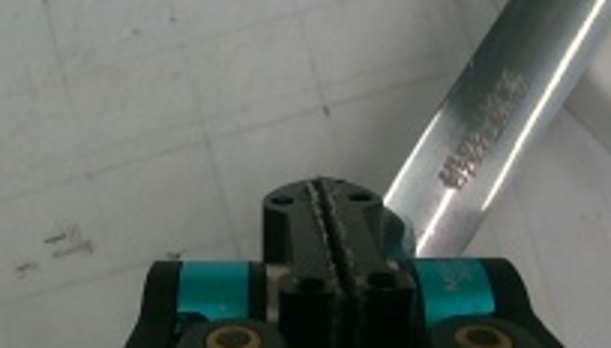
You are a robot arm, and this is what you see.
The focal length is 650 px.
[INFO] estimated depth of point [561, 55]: 112 mm
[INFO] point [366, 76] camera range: 128 mm
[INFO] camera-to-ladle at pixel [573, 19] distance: 112 mm
